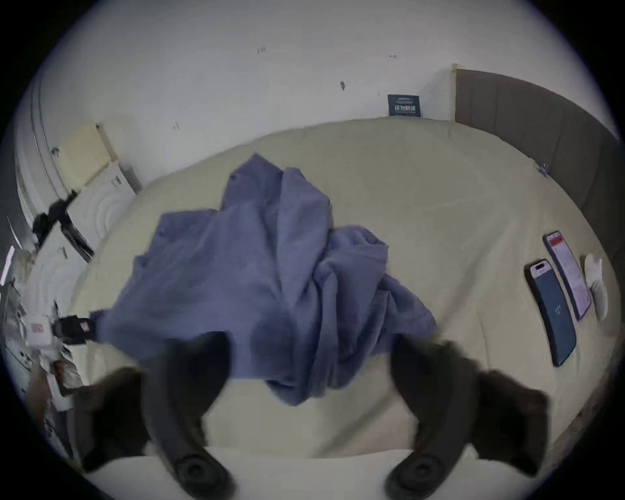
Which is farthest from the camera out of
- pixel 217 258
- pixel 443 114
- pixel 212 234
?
pixel 443 114

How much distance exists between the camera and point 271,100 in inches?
27.97

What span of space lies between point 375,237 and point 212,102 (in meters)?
1.096

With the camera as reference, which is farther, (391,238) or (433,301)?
(391,238)

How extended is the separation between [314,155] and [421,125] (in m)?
0.512

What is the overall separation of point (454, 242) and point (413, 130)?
0.540 meters

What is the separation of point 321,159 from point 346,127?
0.361 metres

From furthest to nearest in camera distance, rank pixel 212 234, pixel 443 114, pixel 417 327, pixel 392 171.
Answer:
pixel 443 114 → pixel 392 171 → pixel 212 234 → pixel 417 327

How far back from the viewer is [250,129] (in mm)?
818

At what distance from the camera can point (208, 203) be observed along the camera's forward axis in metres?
0.386

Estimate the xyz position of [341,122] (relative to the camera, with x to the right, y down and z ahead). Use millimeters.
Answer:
(138, -604, 732)

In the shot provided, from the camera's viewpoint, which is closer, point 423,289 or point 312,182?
point 423,289

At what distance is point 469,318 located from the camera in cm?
13.2

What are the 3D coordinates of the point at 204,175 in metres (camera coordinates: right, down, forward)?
(-0.402, -0.276, 0.576)

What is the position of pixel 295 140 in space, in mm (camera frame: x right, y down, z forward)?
(-63, -409, 608)

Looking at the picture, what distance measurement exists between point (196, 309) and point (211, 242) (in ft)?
0.359

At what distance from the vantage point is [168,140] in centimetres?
80.6

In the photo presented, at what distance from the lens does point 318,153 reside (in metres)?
0.445

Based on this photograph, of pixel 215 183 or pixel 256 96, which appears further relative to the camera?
pixel 256 96

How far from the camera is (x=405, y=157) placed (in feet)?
1.148

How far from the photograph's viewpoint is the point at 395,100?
0.673 m

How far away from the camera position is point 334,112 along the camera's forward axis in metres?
0.757

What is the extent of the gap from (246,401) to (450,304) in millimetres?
219
